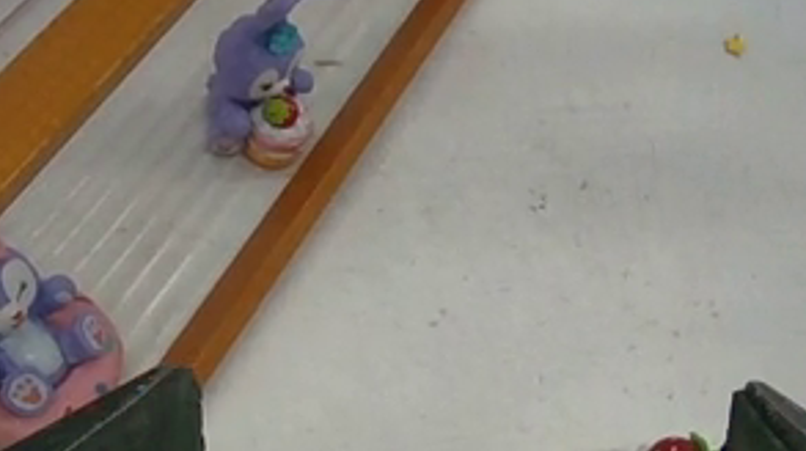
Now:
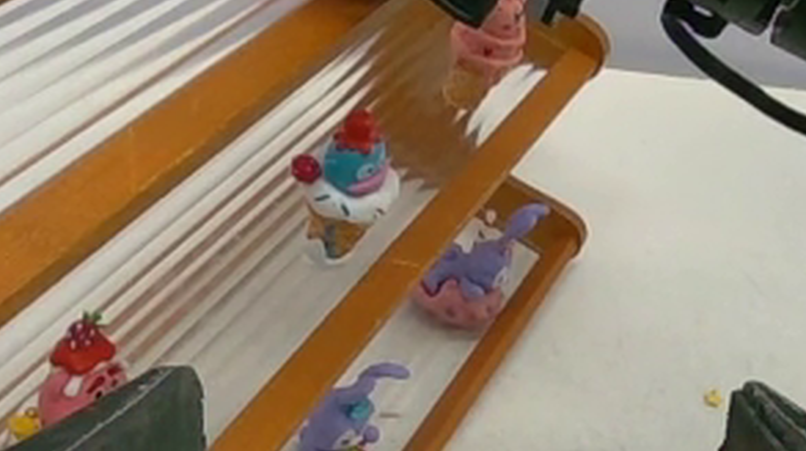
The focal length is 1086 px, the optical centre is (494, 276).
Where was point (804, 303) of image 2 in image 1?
out of view
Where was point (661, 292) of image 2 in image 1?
out of view
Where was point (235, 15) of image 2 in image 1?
out of view
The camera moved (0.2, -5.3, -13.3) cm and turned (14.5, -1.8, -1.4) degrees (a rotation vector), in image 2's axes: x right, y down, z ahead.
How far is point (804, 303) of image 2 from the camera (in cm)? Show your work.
In image 1: out of view, so can't triangulate
Depth by eye: about 81.4 cm
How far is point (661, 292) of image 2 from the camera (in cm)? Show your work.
In image 1: out of view, so can't triangulate
Depth by eye: about 77.0 cm
